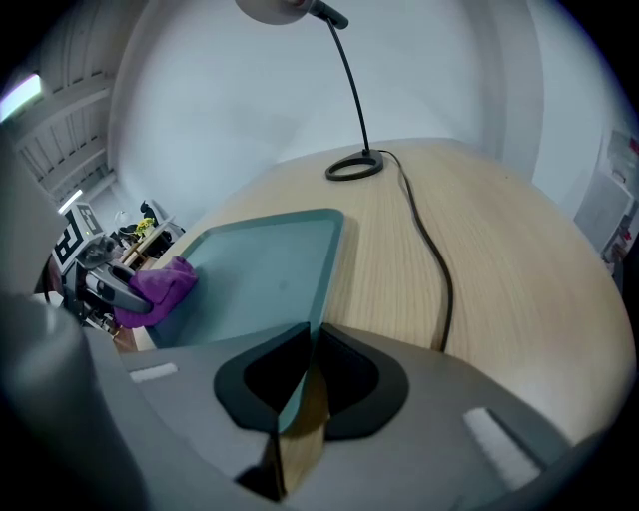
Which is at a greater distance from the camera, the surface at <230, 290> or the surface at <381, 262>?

surface at <230, 290>

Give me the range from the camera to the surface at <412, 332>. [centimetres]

8.5

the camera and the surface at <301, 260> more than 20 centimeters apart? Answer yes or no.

no

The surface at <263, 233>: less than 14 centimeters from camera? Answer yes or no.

no

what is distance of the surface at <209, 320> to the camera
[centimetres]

13.8

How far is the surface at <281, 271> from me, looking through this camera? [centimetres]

15.6

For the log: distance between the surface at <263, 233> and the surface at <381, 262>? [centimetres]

17.6

